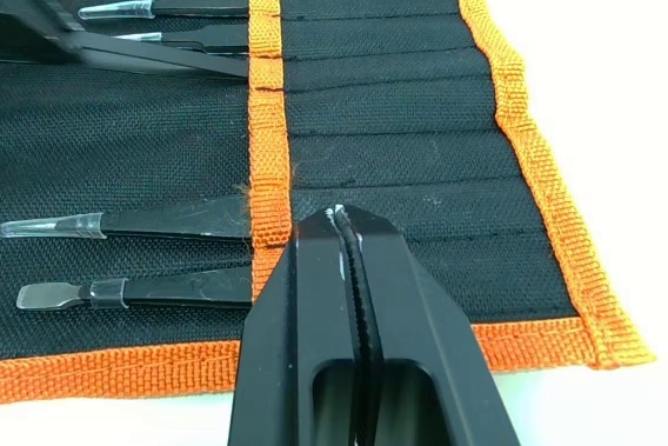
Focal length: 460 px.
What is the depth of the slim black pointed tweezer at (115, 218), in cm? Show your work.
Physical size ≈ 5.2 cm
Edge pixels: (42, 218), (248, 218)
Size in the image = 248 - 42 = 206 px
Distance = focal length * physical size / size in the image = 460 * 5.2 / 206 = 11.6 cm
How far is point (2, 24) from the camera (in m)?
0.118
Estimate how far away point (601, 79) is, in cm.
13.2
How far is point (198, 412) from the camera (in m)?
0.095
